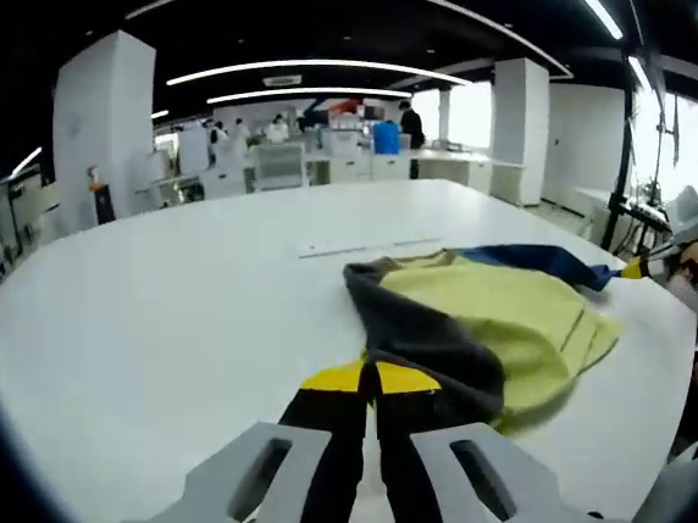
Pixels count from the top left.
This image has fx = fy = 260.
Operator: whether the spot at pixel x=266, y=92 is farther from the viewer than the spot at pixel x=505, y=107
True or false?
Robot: true
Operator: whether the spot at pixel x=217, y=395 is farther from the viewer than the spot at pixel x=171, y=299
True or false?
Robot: false
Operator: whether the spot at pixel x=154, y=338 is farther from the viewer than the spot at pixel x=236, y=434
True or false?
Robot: true
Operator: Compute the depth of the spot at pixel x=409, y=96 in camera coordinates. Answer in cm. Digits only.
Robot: 550.2
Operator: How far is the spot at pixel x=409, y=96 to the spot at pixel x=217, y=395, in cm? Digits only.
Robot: 701.8
